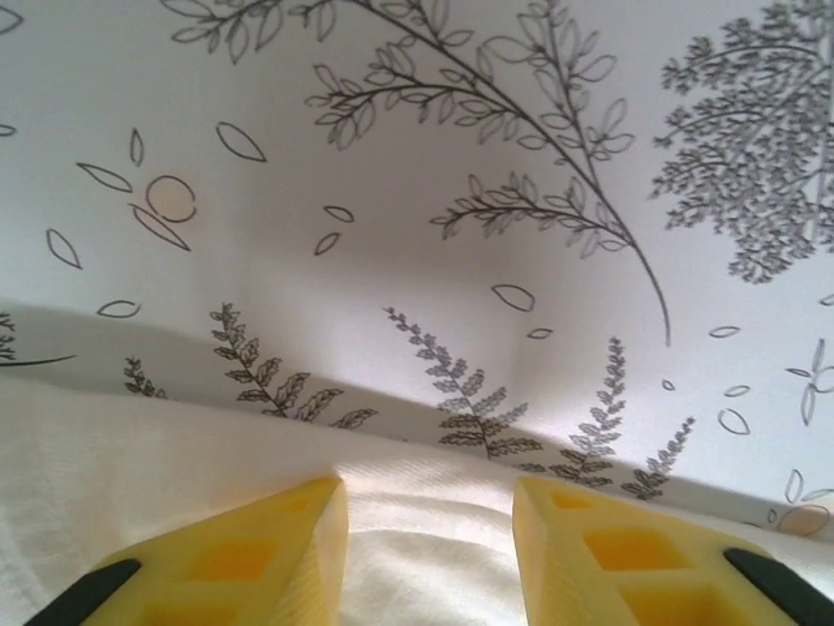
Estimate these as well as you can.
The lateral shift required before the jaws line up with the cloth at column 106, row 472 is 62 mm left.
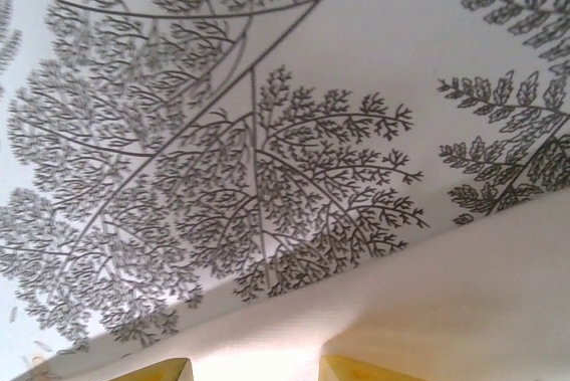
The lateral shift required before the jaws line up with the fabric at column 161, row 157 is 24 mm left.
